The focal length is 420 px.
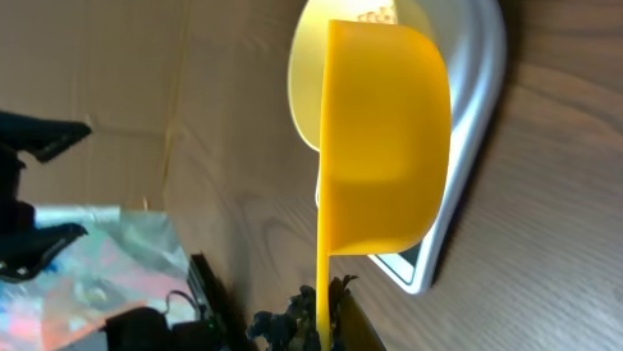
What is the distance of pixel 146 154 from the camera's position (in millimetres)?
1040

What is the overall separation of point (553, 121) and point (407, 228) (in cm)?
17.4

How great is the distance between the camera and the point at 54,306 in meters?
1.066

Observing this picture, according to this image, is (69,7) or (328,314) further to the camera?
(69,7)

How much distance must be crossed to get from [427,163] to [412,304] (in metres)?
0.240

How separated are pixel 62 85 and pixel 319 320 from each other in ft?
3.305

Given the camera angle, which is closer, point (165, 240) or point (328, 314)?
point (328, 314)

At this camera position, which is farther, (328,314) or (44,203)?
(44,203)

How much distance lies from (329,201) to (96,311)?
1.247m

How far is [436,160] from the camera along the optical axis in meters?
0.101

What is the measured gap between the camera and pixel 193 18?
2.940 feet

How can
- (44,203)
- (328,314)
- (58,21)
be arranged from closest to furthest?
(328,314), (58,21), (44,203)

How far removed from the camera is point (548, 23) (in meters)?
0.233

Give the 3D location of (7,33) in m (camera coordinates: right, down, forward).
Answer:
(-0.609, -0.283, 0.824)

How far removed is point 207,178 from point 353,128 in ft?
2.275

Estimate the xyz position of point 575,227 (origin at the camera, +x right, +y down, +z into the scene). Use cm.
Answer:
(13.8, 2.7, 21.6)

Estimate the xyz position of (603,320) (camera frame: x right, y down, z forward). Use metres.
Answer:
(0.144, 0.072, 0.203)

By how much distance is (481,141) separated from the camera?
0.267 metres

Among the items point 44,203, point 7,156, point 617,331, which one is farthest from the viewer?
point 44,203

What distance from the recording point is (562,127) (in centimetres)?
22.4

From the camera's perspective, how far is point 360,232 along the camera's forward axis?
0.319ft

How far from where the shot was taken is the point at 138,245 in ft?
3.668

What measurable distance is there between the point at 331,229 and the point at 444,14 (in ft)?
0.658
